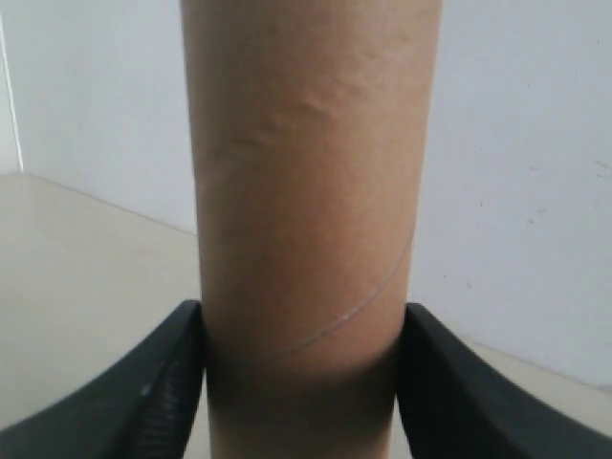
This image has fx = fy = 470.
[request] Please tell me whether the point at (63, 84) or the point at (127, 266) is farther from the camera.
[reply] The point at (63, 84) sits farther back.
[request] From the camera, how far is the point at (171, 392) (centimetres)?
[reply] About 9.0 centimeters from the camera.
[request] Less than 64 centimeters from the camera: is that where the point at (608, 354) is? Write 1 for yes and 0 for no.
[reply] 1
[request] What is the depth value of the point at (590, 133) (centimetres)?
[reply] 30.1 centimeters from the camera.
